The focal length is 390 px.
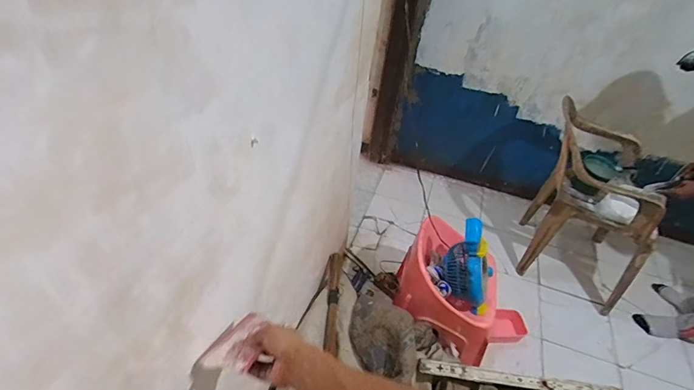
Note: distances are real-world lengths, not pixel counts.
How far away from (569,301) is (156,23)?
1845mm

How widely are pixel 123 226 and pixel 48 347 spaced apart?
0.396 ft

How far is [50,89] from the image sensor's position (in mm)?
283

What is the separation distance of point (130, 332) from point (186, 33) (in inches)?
13.44

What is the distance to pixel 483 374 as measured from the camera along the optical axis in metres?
1.137

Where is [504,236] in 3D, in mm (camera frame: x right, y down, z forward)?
(760, 198, 1902)

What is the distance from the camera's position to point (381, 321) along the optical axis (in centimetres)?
113.3

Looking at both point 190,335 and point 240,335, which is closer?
point 190,335

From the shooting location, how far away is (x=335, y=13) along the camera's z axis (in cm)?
77.9

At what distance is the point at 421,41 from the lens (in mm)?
1803

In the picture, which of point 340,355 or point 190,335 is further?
point 340,355

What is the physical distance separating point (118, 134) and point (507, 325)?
158.1 cm

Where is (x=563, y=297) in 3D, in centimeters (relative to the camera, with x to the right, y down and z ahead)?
(93.1, 44.4, 169.4)

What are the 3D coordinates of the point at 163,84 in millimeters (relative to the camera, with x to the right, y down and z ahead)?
(-184, -111, 393)

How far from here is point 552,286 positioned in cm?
173.8

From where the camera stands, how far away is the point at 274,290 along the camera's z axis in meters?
0.905

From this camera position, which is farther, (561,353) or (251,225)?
(561,353)

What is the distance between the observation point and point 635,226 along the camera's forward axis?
148.1 centimetres

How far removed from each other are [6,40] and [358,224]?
166.4 cm

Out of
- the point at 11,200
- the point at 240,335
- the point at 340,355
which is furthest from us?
the point at 340,355

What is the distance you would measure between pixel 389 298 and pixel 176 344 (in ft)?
3.814

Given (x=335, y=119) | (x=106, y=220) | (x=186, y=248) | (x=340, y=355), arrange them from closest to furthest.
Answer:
(x=106, y=220) < (x=186, y=248) < (x=335, y=119) < (x=340, y=355)

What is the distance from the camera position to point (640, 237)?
59.07 inches
